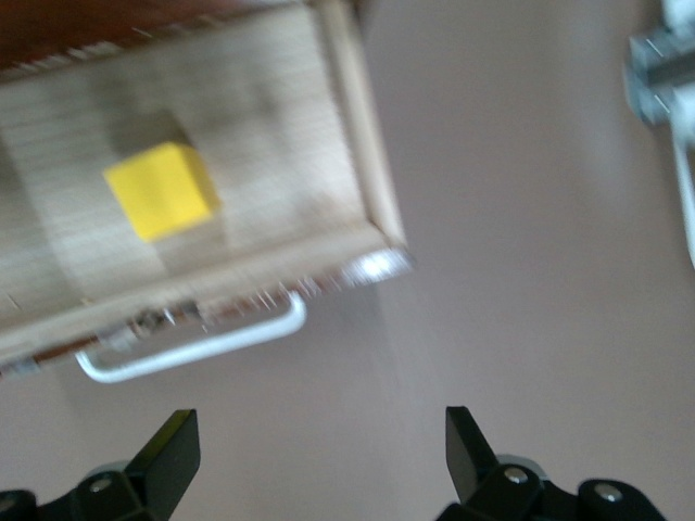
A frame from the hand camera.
Where in the image do you see the block, and how far from the camera (in millimeters)?
column 161, row 190, 267 millimetres
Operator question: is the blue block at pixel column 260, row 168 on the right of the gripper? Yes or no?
I can't answer that: there isn't a blue block in the photo.
Can you see the handle? Yes or no?
Yes
